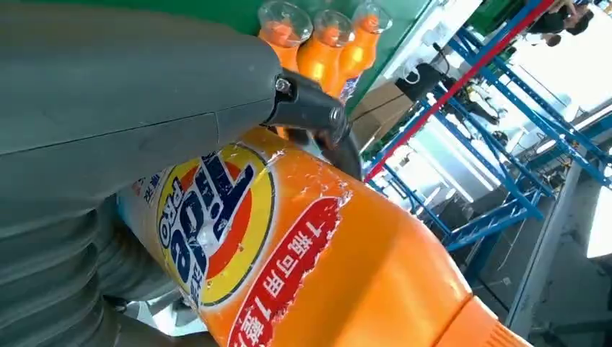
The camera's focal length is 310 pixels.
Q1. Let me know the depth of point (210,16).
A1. 11.9 inches.

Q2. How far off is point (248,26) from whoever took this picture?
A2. 13.8 inches.

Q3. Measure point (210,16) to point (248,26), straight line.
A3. 2.2 inches.

